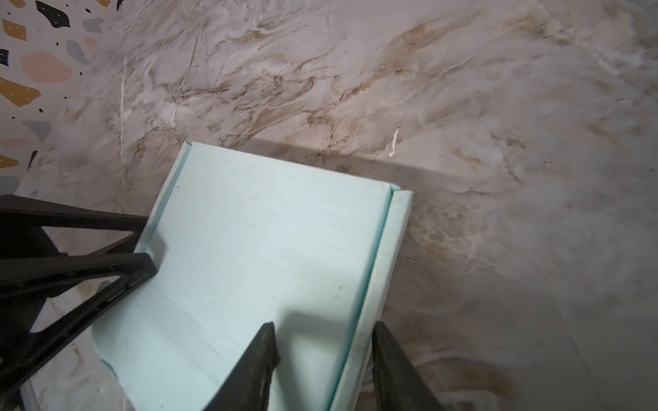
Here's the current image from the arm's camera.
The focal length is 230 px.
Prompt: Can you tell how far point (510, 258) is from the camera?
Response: The depth is 10.6 cm.

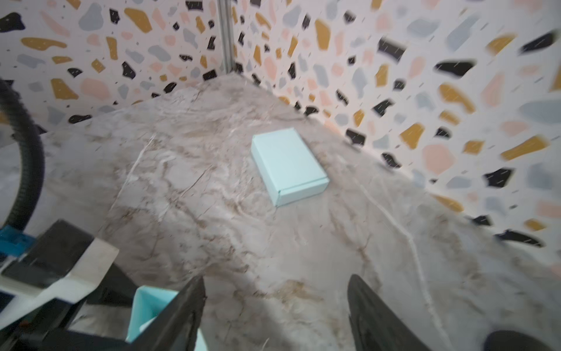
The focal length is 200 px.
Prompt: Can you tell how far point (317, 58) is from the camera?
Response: The depth is 49.7 cm.

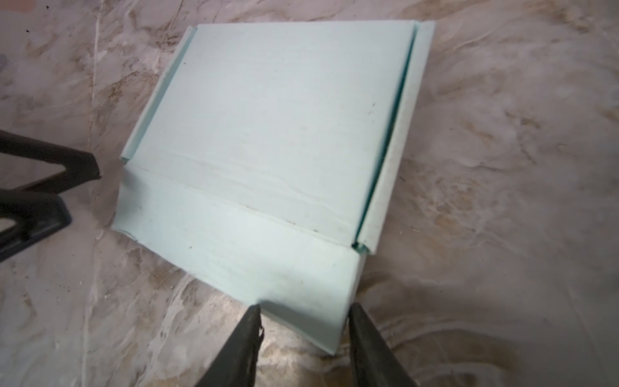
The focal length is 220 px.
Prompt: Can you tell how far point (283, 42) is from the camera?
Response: The depth is 12.4 cm.

